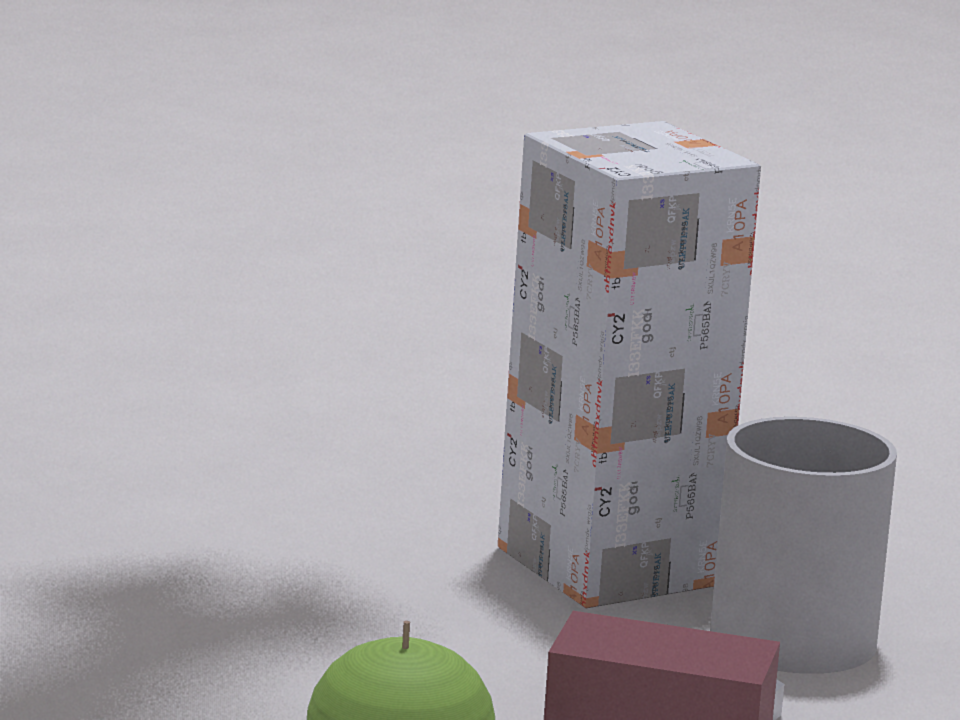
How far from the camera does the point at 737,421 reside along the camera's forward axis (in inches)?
56.80

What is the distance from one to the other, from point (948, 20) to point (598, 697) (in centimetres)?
142.8

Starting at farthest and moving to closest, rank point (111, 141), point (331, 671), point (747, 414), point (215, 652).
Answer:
point (111, 141), point (747, 414), point (215, 652), point (331, 671)

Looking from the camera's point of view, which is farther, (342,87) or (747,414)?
(342,87)

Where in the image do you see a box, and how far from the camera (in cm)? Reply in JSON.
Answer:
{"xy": [625, 357], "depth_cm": 140.2}

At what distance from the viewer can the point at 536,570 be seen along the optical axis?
146.5 cm

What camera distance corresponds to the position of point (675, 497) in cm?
143.8

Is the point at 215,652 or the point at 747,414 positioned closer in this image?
the point at 215,652

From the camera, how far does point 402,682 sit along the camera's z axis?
120.4cm

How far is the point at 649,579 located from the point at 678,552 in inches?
0.68

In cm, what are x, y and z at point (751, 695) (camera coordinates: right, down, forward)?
(10.0, 12.3, 123.5)

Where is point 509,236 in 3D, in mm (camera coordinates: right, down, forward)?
(17, -72, 1959)

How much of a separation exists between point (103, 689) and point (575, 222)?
277 mm

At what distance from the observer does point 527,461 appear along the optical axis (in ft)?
4.79

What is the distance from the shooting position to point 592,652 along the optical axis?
4.107 ft

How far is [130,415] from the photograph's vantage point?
5.347 feet

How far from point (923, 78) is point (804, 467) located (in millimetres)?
1022

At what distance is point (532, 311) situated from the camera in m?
1.44
